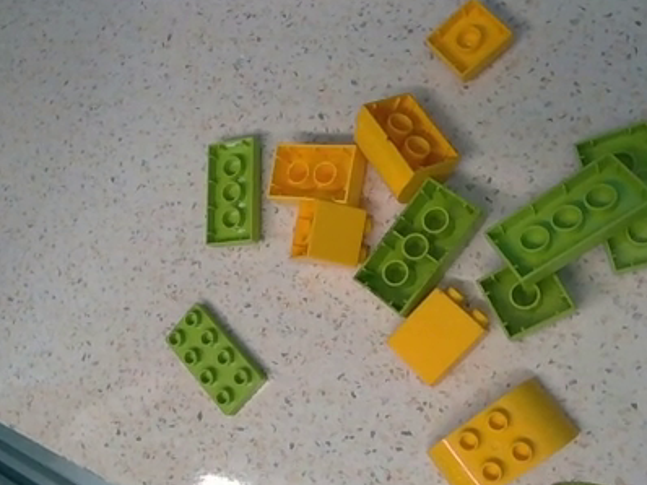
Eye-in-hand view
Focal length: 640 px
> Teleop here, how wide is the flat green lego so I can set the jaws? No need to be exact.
0.03 m
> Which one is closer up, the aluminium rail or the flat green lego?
the flat green lego
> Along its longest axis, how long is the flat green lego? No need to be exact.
0.06 m
